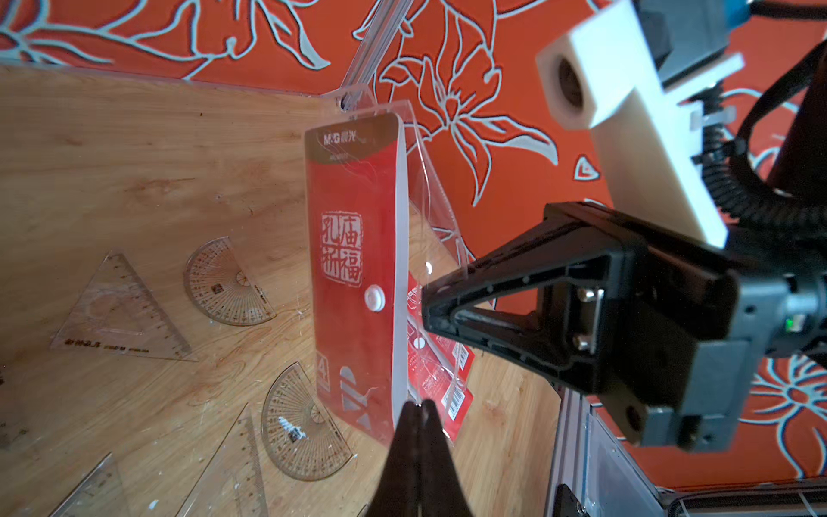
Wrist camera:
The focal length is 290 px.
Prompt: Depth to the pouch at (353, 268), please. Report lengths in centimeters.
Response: 15.0 centimeters

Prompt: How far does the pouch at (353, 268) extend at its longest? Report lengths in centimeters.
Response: 16.3 centimeters

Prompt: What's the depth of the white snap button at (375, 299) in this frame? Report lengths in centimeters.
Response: 14.5 centimeters

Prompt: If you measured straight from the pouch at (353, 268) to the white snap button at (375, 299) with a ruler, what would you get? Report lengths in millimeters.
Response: 19 millimeters

